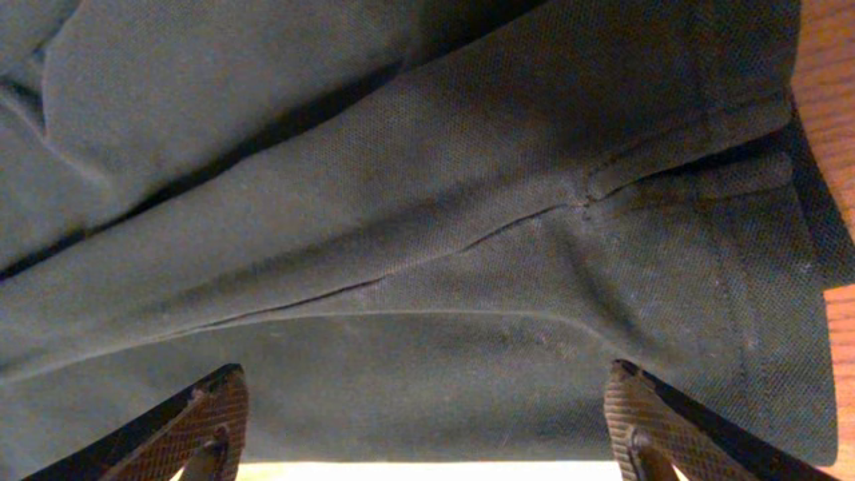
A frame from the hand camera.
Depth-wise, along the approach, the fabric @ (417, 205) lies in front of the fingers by 6.6 centimetres.
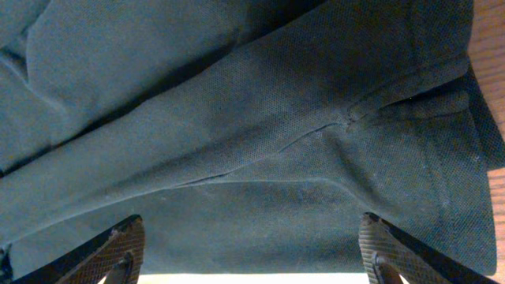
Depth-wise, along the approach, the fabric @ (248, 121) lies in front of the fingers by 5.8 centimetres.
